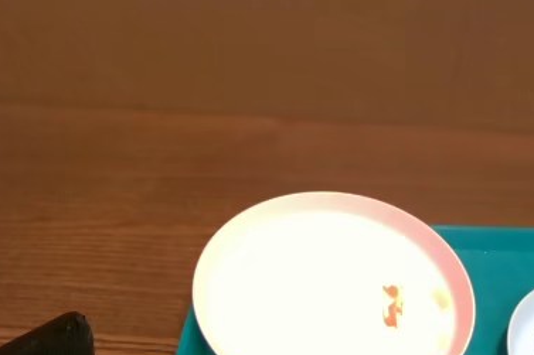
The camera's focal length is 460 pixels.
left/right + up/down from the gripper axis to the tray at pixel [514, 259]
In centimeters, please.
16.6 cm to the right; 16.0 cm down.
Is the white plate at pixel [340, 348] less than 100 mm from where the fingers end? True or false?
False.
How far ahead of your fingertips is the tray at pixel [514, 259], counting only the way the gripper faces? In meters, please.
0.243 m.
